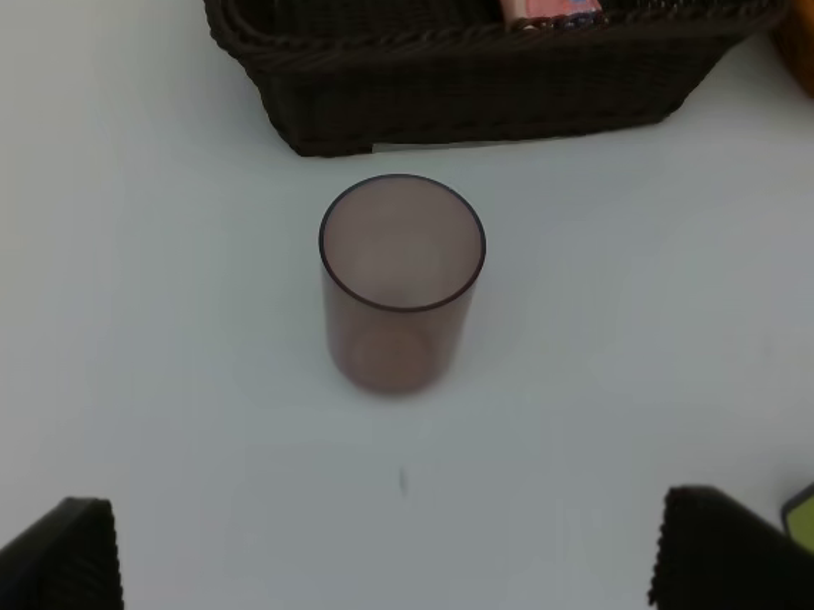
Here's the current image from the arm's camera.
Q: gap between jaw tips and the cup? Use millimetres.
A: 263 millimetres
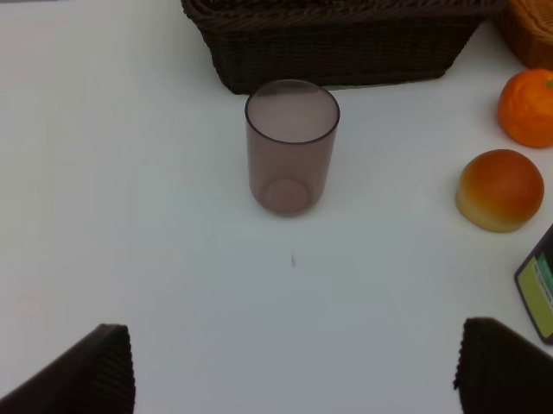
Q: gap between jaw tips and the dark basket at (321, 42)? Use millimetres.
A: 396 millimetres
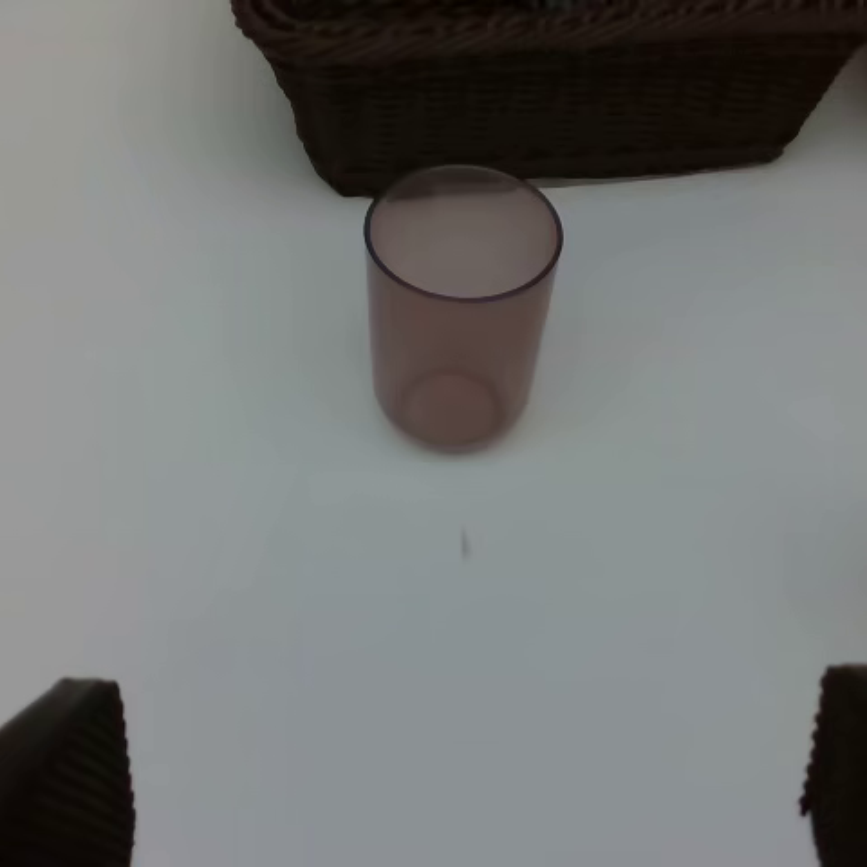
Q: gap between jaw tips and the dark basket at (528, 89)? Use millimetres.
A: 396 millimetres
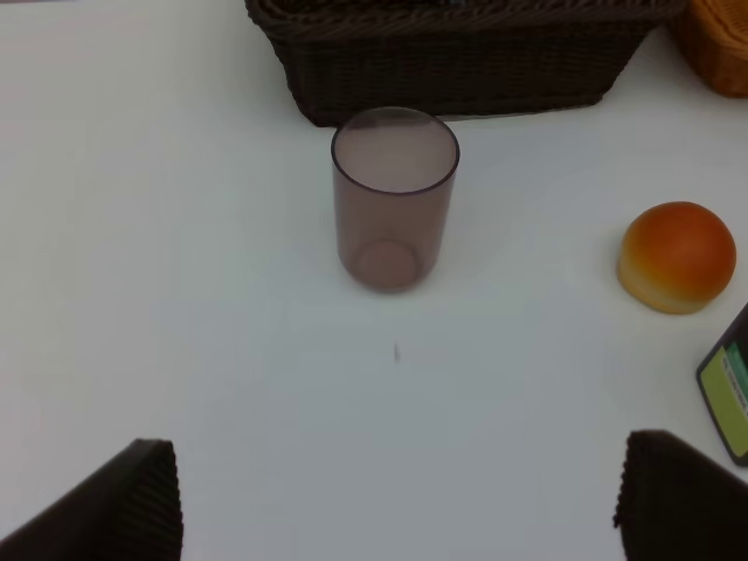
Q: gap between jaw tips and the dark basket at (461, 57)? Use millimetres.
A: 401 millimetres
